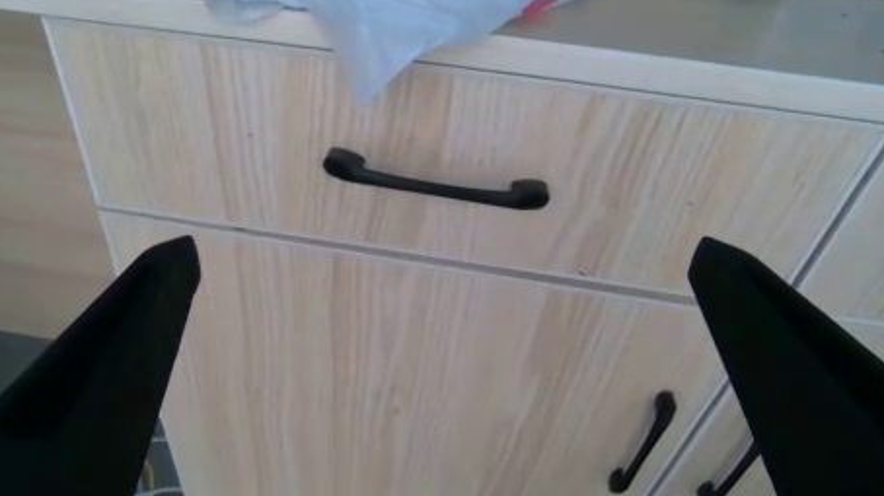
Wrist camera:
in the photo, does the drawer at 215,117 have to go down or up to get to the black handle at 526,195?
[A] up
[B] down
[B] down

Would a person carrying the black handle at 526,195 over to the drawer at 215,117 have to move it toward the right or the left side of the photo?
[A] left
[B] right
[A] left

